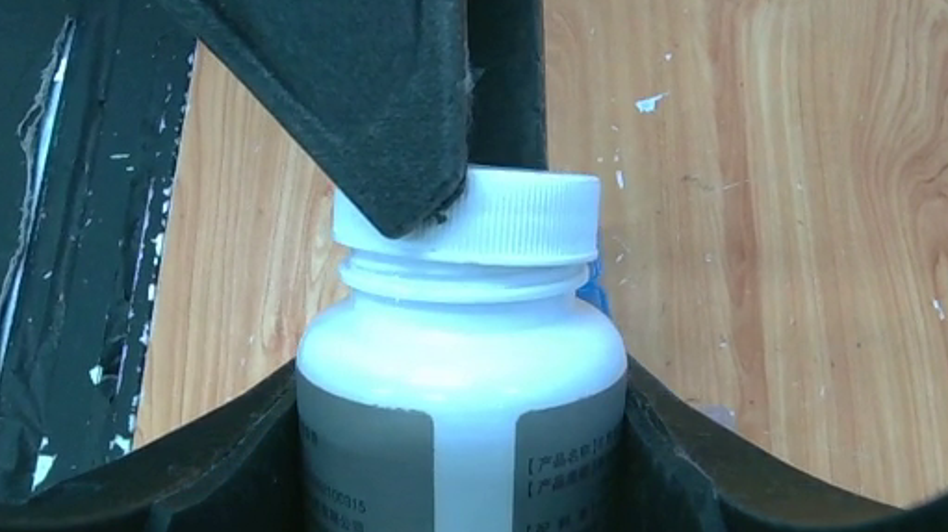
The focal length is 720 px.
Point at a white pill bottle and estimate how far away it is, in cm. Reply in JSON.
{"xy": [459, 438], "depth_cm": 8.9}
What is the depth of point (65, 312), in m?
0.32
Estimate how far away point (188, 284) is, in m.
0.33
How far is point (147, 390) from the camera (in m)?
0.31
